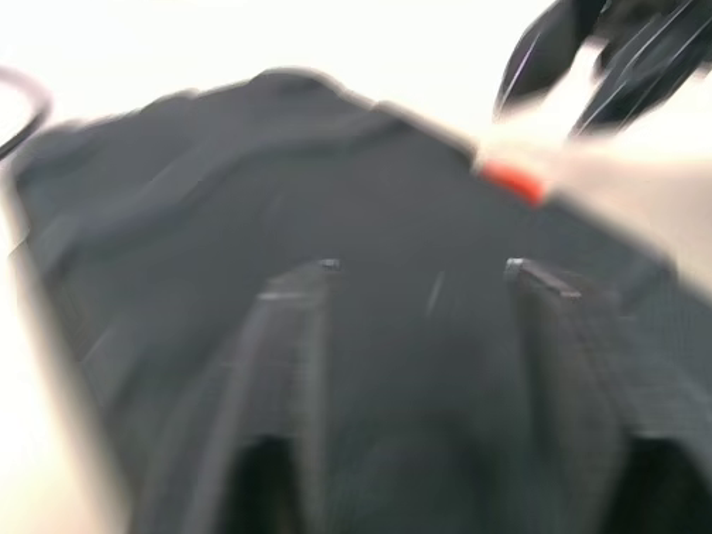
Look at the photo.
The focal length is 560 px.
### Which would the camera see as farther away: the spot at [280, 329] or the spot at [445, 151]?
The spot at [445, 151].

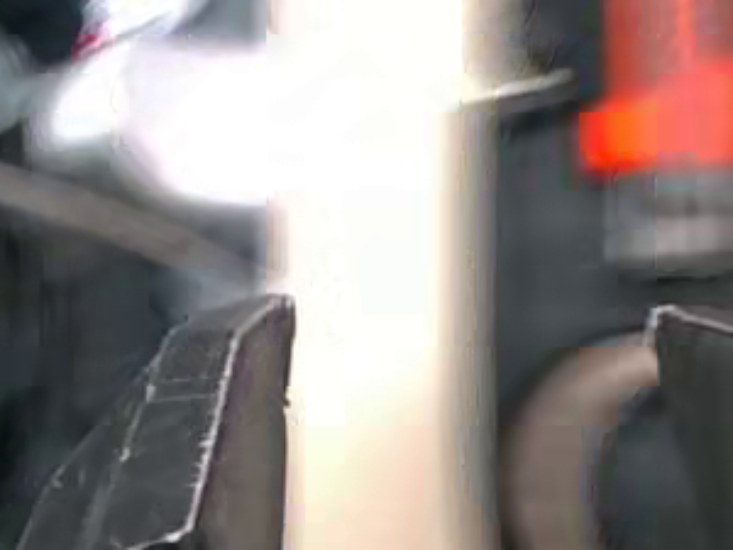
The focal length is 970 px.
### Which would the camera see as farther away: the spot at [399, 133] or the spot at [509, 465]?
The spot at [399, 133].

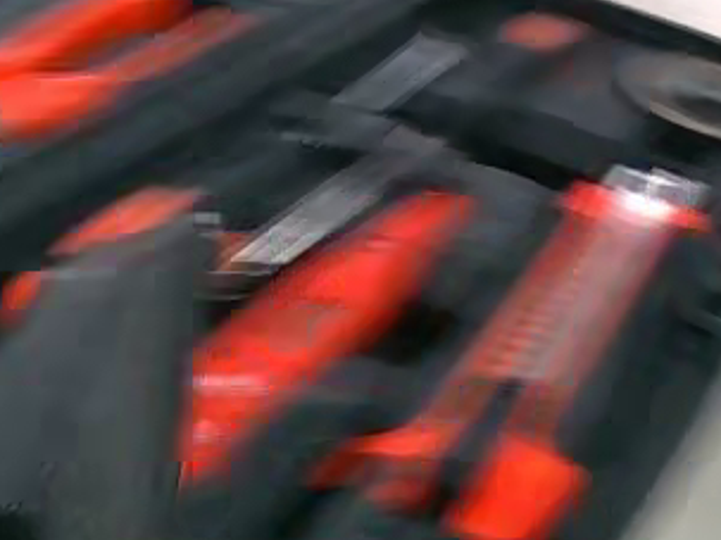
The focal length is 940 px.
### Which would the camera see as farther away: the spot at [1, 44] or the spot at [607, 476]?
The spot at [1, 44].

